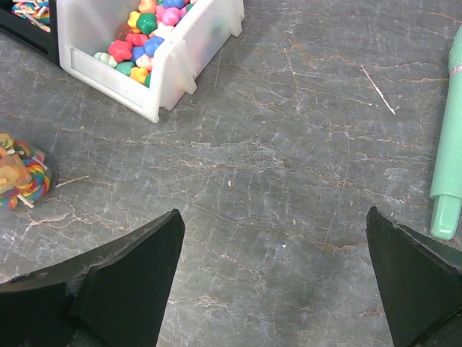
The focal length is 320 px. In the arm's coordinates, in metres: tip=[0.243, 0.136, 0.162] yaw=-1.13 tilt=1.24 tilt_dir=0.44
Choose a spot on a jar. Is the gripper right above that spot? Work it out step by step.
Jar: at (9, 170)
Where the gripper would land: (275, 257)
Error right in the image ≈ -0.222 m
Error up in the image ≈ 0.064 m
Image right, in the arm's axes = (cos(yaw), sin(yaw)) = (cos(-1.13), sin(-1.13)) = (0.427, -0.904)
Image up, in the arm's axes = (-sin(yaw), cos(yaw)) = (0.904, 0.427)
Move = error right × image right + error up × image up = -0.222 × (0.427, -0.904) + 0.064 × (0.904, 0.427) = (-0.037, 0.228) m
New position = tip + move = (0.243, 0.136) + (-0.037, 0.228) = (0.206, 0.364) m
Length of the move = √((-0.037)² + 0.228²) = 0.231 m
Lined up (within 0.02 m)? 0.231 ≥ 0.02, so no
